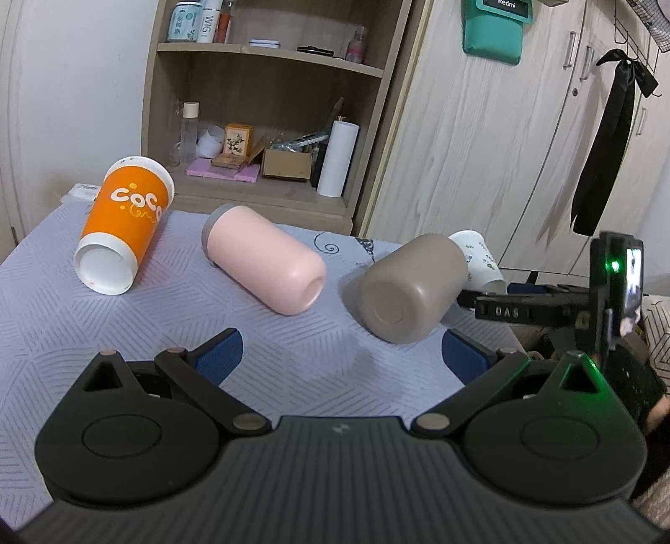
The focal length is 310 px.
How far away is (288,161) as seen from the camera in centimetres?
69.8

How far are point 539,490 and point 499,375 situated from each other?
44mm

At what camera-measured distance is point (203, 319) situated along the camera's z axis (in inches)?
9.03

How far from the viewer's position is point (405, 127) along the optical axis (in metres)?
0.522

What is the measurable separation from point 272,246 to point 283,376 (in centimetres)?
10.0

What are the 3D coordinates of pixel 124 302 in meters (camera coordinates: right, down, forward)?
(-0.179, 0.037, 0.214)

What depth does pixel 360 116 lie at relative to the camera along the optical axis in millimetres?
634

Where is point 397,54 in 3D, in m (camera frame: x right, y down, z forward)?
(0.111, -0.385, 0.492)

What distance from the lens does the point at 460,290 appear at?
0.865 feet

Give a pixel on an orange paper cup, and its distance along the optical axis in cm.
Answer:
(126, 228), 21.1 cm

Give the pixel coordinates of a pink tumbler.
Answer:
(266, 260)

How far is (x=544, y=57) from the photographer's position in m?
0.440

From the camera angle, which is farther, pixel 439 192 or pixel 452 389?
pixel 439 192

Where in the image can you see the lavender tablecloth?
(50, 318)

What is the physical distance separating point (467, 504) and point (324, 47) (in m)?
0.881

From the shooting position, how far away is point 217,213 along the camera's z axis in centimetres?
26.0

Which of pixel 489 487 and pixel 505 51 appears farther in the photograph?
pixel 505 51

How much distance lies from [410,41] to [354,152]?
11.07 inches

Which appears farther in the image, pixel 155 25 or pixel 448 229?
pixel 448 229

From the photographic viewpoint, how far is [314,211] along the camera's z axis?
63.9 cm

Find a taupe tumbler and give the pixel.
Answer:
[413,289]
